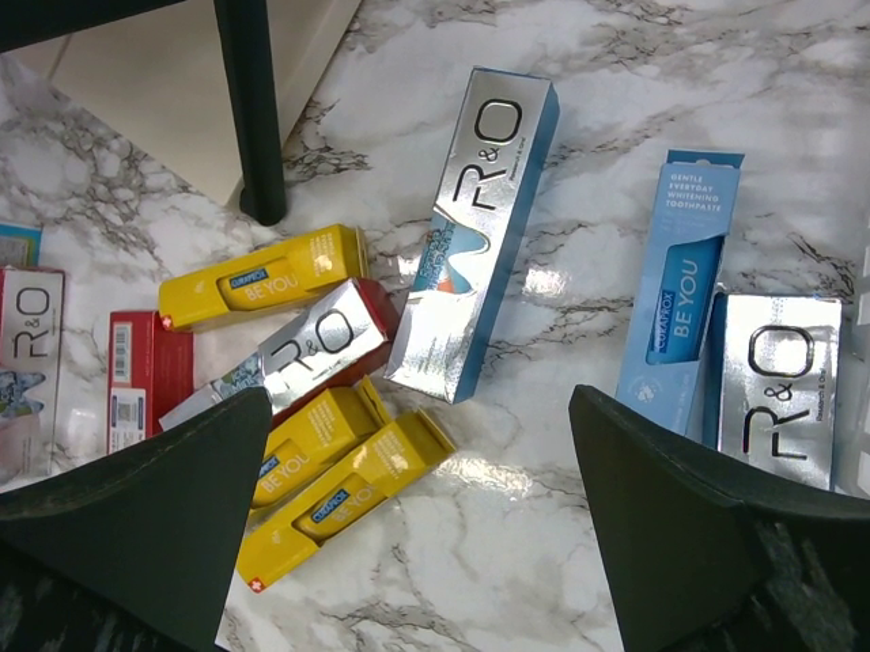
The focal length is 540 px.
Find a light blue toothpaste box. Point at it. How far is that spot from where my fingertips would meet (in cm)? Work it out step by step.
Where the fingertips would meet: pixel (416, 399), depth: about 14.9 cm
Light blue toothpaste box: pixel (509, 116), depth: about 29.1 cm
Forward = object depth - fingertip depth = 29.1 - 14.9 = 14.2 cm
Right of the fingertips: about 4.5 cm
Down from the fingertips: about -13.6 cm
Straight-line distance = sqrt(forward^2 + right^2 + down^2) = sqrt(14.2^2 + 4.5^2 + (-13.6)^2) = 20.2 cm
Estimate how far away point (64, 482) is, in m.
0.08
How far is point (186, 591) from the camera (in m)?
0.10
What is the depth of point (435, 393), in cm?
30.3
